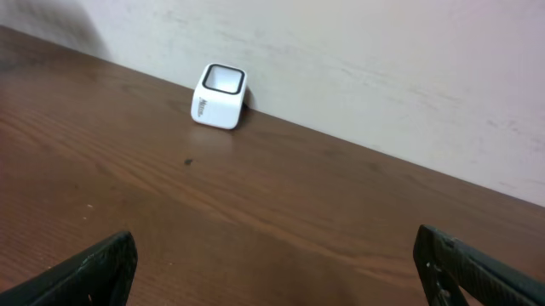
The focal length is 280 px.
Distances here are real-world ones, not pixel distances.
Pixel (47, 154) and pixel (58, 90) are 20.5 centimetres apart.
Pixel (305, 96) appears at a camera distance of 58.3 centimetres.
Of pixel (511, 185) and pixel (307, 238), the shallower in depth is pixel (307, 238).
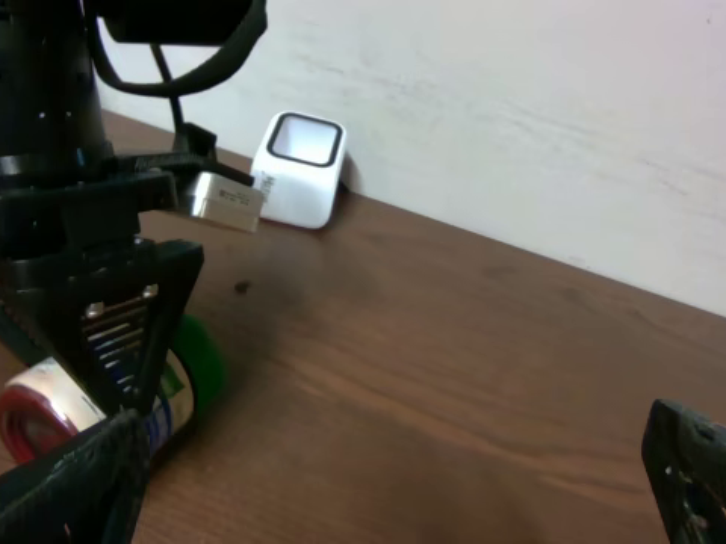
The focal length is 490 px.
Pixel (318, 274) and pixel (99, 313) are 27.3 centimetres apart.
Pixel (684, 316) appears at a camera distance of 53.6 centimetres.
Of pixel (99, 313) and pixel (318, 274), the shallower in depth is pixel (99, 313).
